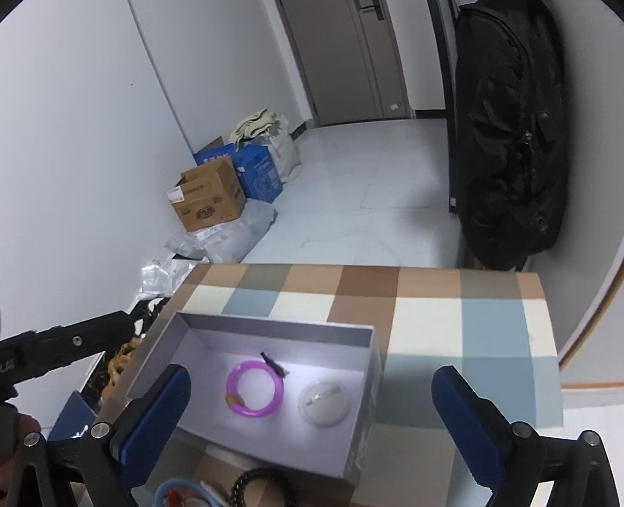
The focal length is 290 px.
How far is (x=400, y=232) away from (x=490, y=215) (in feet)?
2.140

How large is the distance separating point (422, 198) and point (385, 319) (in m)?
1.039

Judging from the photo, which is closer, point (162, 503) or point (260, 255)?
point (162, 503)

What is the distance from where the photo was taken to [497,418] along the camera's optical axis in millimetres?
60

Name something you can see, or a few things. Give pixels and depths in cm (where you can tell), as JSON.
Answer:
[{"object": "desk", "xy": [469, 334], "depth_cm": 21.2}, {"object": "grey box", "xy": [277, 326], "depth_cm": 20.7}, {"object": "black beaded bracelet", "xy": [264, 500]}, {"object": "purple bangle", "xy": [254, 388]}]

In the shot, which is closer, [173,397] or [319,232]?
[173,397]

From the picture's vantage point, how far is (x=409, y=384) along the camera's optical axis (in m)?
0.196

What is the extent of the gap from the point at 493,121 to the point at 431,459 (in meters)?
0.365

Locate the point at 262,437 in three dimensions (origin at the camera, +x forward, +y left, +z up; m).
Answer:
(0.188, 0.039, -0.141)

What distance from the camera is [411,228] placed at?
1.024 metres

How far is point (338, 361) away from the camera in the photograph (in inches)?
8.40

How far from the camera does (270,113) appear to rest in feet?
4.383

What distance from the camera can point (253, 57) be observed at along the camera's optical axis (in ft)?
5.474

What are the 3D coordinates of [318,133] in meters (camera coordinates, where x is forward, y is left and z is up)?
(2.260, -0.049, 1.000)

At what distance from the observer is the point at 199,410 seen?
0.218 meters

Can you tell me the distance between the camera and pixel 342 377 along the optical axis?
21.4 centimetres

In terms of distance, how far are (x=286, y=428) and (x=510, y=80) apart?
0.417 metres

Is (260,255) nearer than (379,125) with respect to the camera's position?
Yes
